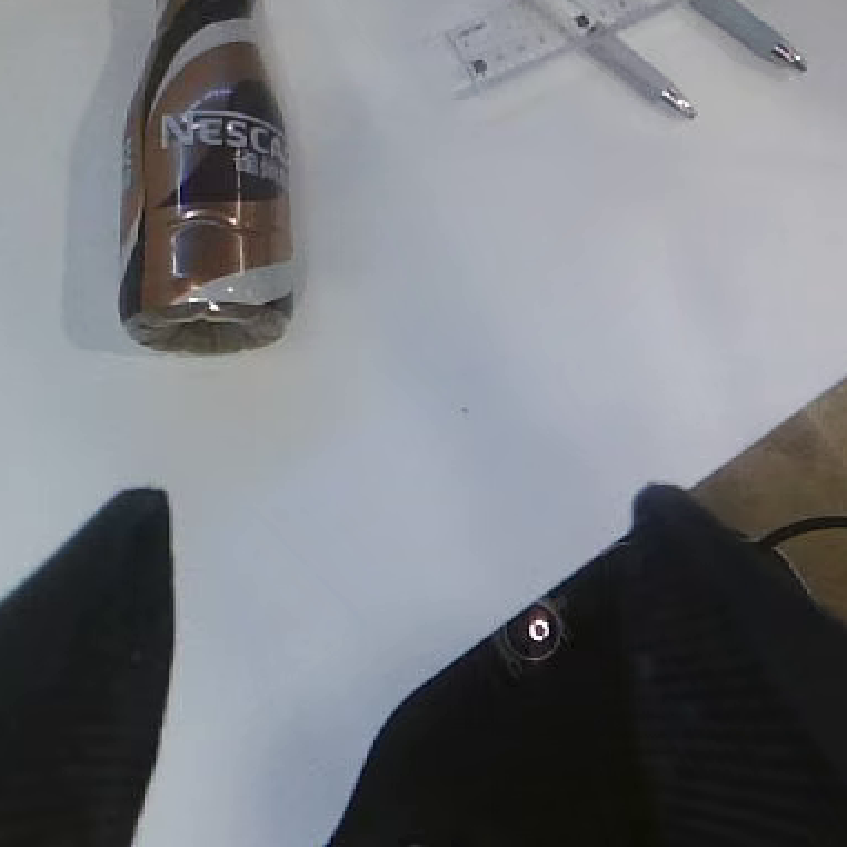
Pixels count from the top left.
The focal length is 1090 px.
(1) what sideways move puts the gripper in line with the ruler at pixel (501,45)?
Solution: right by 44 millimetres
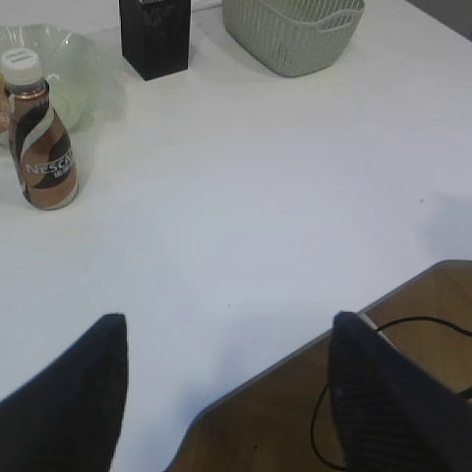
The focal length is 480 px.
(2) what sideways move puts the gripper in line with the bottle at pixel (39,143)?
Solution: left by 172 millimetres
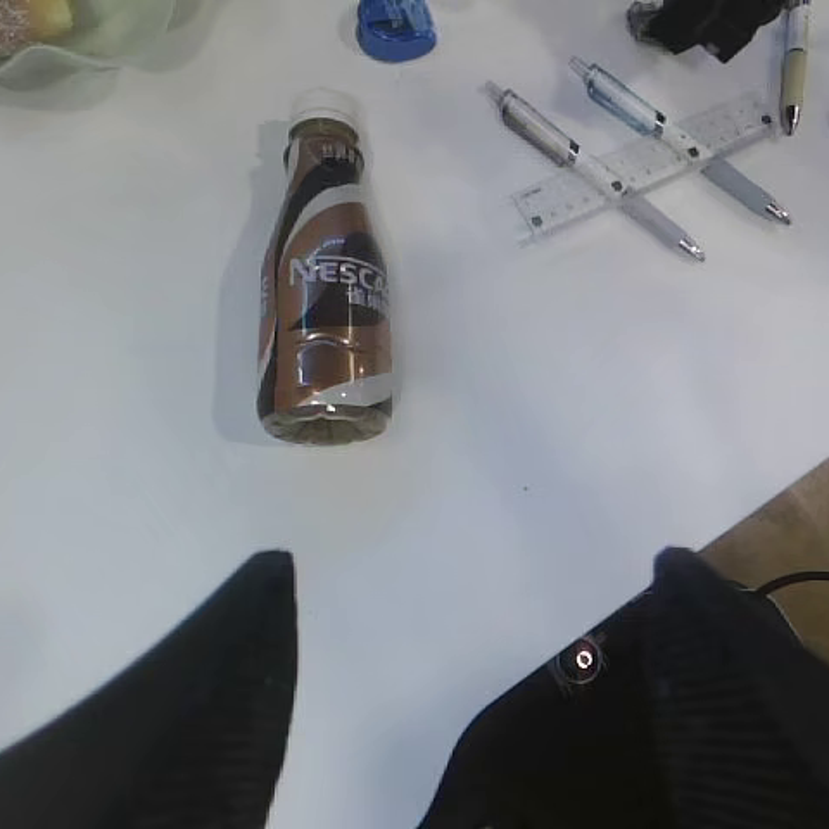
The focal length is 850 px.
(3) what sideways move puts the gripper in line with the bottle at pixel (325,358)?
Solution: left by 59 millimetres
